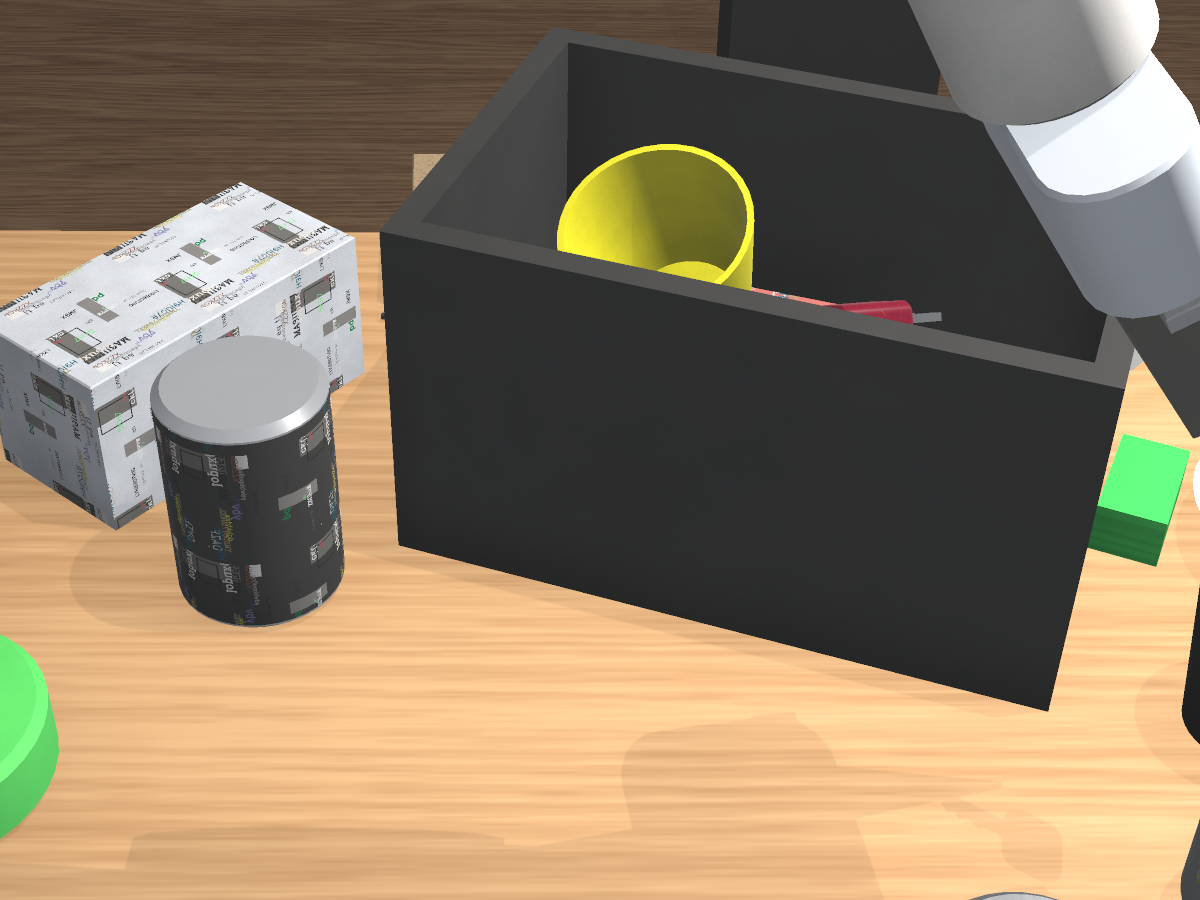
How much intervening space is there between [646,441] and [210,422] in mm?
178

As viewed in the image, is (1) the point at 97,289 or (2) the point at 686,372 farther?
(1) the point at 97,289

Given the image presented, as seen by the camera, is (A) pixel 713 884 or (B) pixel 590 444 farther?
(B) pixel 590 444

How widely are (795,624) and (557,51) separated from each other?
0.295 m

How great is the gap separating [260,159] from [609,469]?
65.02 inches

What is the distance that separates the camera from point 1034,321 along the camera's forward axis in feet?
2.995

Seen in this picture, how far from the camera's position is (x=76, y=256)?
1.065m

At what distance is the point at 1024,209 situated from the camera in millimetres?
880

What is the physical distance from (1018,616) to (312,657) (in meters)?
0.299

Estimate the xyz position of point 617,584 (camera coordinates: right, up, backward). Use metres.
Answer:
(0.008, -0.060, -0.846)

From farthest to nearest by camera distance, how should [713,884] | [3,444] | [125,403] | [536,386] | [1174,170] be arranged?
[3,444] → [125,403] → [536,386] → [713,884] → [1174,170]

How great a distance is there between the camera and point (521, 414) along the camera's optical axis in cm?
80.6

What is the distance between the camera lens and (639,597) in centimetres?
84.6

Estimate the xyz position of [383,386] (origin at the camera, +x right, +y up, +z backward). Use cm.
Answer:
(-11.1, 3.3, -97.5)

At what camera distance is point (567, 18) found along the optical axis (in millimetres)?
2686

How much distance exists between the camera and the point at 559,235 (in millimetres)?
831

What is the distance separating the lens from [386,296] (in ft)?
2.601
